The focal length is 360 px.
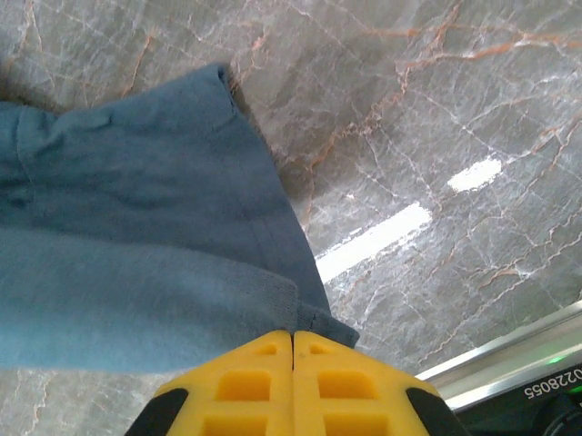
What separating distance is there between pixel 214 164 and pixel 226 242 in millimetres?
33

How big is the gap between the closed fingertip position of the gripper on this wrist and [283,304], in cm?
2.0

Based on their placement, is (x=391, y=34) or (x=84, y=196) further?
(x=84, y=196)

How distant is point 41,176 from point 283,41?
0.121m

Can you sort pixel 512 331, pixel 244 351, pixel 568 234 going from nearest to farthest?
pixel 244 351
pixel 568 234
pixel 512 331

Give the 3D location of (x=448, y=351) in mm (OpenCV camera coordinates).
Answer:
(79, 70, 181)

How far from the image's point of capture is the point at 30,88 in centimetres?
15.7

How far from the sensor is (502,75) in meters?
0.132

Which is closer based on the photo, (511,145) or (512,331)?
(511,145)

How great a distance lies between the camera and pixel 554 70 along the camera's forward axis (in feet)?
0.424

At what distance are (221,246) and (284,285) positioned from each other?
4.0 centimetres

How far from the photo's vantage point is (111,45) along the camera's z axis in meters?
0.146

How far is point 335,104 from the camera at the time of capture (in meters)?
0.144

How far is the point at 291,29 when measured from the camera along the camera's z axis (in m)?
0.135

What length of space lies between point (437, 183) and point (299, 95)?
6.9 cm

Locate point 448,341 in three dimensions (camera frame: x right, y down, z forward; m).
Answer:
(0.078, 0.064, 0.179)

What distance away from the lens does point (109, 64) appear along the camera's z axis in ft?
0.488

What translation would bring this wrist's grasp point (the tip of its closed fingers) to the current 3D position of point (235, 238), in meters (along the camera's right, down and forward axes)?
(-0.025, -0.026, 0.053)

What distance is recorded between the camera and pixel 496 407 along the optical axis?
0.618ft

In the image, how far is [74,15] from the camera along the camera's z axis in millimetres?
143

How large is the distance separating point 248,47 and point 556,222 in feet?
0.484

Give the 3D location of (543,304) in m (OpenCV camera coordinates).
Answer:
(0.116, 0.042, 0.165)

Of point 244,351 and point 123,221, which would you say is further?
point 123,221

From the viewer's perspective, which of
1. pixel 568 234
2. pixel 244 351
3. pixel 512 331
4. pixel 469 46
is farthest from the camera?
pixel 512 331

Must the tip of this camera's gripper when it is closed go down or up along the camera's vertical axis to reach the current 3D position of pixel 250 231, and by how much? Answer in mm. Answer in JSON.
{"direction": "up", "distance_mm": 29}

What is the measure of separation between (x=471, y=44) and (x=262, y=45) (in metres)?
0.078

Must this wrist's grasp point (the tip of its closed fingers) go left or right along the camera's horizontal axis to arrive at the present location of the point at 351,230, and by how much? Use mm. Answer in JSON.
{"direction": "right", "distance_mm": 26}
